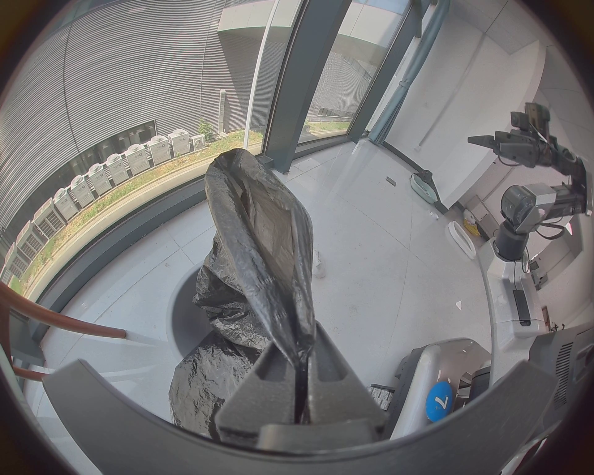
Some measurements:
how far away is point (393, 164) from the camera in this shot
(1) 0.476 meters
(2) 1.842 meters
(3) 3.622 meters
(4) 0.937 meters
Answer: (2)
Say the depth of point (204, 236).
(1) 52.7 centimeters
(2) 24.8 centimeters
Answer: (1)
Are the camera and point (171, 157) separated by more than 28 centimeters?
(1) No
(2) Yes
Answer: (2)
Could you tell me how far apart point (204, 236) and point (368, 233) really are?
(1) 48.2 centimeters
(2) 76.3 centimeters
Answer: (2)
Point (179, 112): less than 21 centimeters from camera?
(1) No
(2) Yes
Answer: (1)
